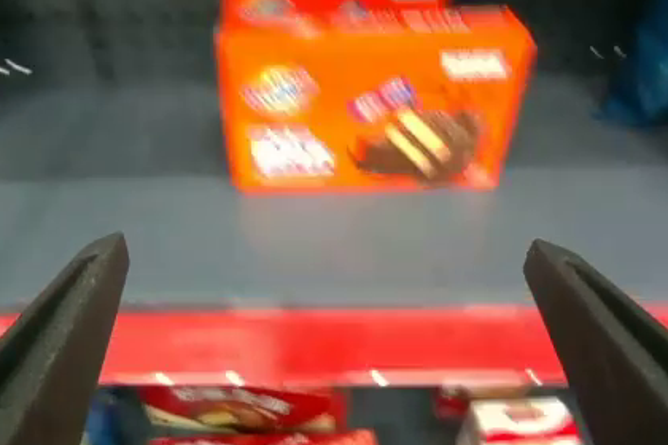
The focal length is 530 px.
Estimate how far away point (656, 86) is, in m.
0.395
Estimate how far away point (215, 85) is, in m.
0.481
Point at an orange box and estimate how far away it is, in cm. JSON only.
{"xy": [371, 99], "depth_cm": 31.4}
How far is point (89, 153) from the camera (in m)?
0.401
